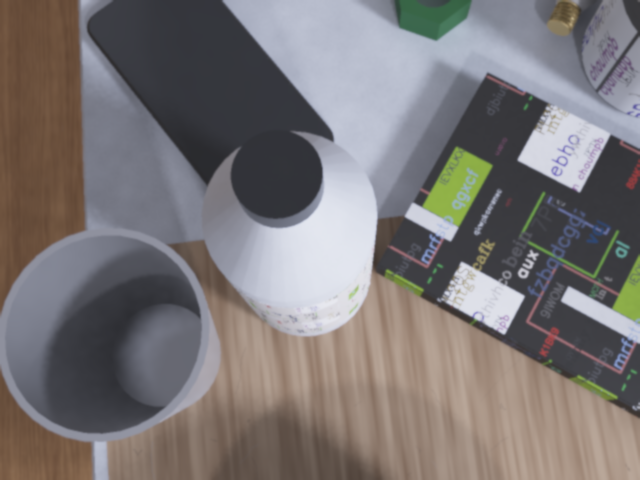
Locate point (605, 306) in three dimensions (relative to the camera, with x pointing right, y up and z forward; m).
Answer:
(0.140, -0.033, 0.405)

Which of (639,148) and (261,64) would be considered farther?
(261,64)

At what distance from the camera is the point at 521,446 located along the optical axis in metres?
0.41

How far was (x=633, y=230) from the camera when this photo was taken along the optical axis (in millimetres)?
413

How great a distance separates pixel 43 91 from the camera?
1.40m

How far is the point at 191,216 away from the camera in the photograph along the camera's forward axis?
17.44 inches

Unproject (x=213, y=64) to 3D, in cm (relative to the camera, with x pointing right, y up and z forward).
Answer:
(-5.9, 9.6, 45.3)

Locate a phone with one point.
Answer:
(200, 76)

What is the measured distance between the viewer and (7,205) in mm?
1360

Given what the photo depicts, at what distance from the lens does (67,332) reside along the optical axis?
1.226 feet

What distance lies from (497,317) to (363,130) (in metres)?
0.12

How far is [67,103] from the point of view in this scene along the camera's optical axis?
4.581ft

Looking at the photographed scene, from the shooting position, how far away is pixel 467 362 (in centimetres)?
42.0

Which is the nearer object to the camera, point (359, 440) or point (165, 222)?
point (359, 440)

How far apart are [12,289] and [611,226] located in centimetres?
28.3

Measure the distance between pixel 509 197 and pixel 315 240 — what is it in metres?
0.16

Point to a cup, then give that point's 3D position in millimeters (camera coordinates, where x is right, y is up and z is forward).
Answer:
[107,336], at (-107, -49, 415)

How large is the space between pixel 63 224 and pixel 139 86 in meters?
0.95
